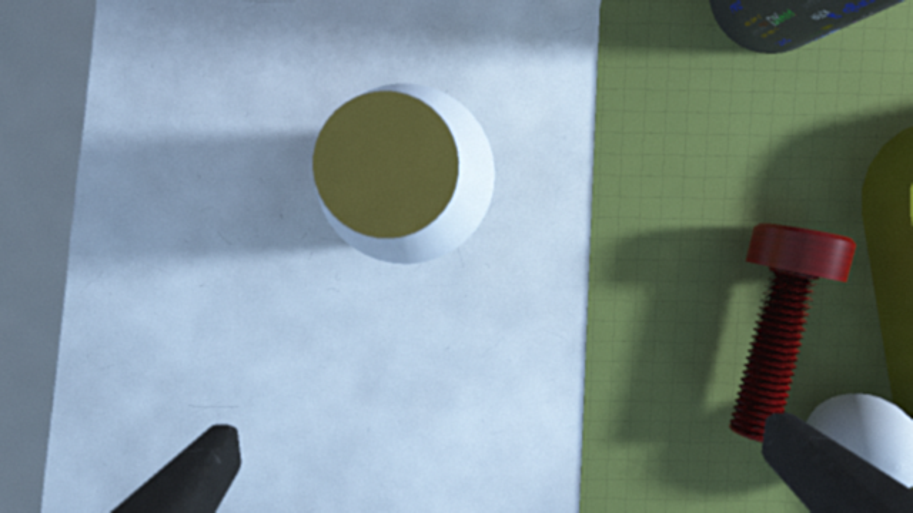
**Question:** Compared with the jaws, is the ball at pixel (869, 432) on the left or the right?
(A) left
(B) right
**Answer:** (B)

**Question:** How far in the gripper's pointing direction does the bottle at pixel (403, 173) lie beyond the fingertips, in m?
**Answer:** 0.013 m

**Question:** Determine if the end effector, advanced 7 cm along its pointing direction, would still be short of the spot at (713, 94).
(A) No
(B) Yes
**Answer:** (B)

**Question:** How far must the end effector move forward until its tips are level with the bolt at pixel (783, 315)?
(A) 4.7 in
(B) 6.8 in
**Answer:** (A)

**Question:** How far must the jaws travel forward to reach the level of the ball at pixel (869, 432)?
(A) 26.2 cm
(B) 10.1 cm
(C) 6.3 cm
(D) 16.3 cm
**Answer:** (B)

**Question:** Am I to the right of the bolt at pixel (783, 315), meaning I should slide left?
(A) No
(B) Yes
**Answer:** (A)

